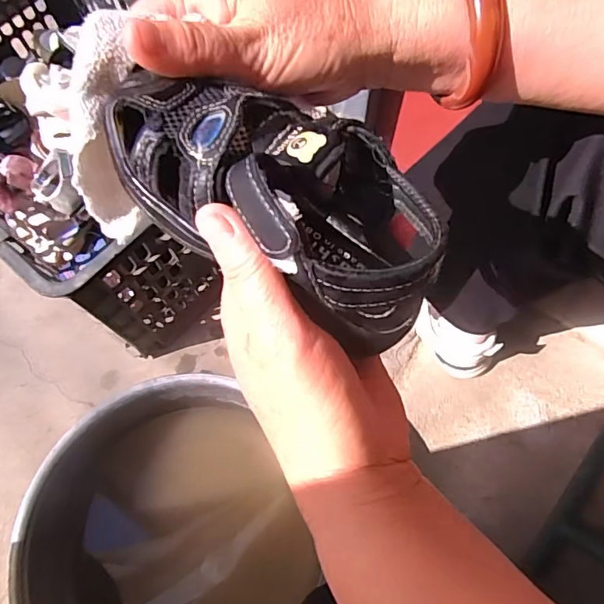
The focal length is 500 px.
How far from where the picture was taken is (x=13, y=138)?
0.688 metres

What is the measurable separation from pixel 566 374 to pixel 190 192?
2.319 ft

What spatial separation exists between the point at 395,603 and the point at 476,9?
24.4 centimetres

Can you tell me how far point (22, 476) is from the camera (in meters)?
0.694

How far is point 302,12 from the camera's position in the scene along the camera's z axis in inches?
8.39

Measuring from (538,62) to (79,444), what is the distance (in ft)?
1.942

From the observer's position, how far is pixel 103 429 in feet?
1.987

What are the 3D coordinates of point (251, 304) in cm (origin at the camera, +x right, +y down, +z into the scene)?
(-1.8, 0.1, 17.8)

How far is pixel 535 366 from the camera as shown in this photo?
73.3 cm

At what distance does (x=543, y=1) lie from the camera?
228 mm

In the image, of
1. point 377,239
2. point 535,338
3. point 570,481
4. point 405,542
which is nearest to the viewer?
point 405,542

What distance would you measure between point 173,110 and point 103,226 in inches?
2.40

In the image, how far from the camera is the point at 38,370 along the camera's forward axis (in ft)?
2.449

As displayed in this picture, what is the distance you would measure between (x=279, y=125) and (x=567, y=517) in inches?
25.87

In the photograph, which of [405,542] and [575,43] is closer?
[405,542]

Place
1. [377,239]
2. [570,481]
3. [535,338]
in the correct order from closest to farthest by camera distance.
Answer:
[377,239]
[570,481]
[535,338]

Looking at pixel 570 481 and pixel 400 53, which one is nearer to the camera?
pixel 400 53

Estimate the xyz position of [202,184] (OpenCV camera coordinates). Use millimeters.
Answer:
(-36, -42, 181)

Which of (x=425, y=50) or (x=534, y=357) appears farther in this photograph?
(x=534, y=357)

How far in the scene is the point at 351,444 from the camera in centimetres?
17.2

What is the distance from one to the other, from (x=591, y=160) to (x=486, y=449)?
0.489 metres

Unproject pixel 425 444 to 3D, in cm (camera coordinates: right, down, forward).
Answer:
(17.1, 19.9, 69.5)

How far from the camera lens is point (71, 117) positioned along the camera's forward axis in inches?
24.63
